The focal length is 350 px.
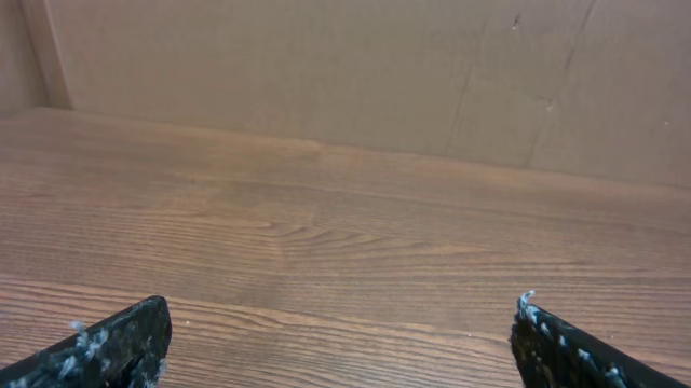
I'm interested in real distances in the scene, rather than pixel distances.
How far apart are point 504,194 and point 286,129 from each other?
1.224 feet

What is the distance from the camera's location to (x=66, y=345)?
2.57 inches

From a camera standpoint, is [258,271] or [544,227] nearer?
[258,271]

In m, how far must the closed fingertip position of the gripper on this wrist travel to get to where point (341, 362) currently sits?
0.192

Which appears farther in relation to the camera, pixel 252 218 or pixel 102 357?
pixel 252 218

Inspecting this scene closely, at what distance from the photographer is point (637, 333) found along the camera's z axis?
0.320 meters

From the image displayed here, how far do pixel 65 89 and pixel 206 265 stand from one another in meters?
0.515

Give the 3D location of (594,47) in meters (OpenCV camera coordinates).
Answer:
(0.376, -0.223, 0.527)

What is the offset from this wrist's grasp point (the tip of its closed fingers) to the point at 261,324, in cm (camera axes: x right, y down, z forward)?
(-6.8, 7.3, 18.9)

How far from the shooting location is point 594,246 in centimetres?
43.5

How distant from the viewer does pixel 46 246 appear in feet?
1.090

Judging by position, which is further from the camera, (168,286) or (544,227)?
(544,227)

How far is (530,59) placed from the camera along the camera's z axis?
0.540m

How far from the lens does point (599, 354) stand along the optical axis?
0.066m

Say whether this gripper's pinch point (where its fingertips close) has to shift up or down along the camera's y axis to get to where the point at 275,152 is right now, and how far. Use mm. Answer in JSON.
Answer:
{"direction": "up", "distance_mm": 101}

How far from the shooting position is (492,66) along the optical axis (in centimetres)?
54.8

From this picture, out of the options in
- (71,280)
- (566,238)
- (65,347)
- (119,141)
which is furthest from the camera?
(119,141)

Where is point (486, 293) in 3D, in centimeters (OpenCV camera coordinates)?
(13.7, 9.8, 34.3)

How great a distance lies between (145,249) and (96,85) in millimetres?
423

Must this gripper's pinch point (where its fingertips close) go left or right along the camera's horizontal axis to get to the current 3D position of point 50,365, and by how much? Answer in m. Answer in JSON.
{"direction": "left", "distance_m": 0.049}

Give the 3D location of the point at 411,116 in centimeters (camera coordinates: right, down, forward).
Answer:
(11.0, -13.1, 59.4)

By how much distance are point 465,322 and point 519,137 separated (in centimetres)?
41.1

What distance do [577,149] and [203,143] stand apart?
63.3 cm

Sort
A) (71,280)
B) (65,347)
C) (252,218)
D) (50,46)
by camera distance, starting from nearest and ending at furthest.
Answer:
1. (65,347)
2. (71,280)
3. (252,218)
4. (50,46)

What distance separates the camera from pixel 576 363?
71 mm

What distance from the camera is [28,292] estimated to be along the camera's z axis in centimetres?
28.5

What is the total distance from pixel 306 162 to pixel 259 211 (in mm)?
150
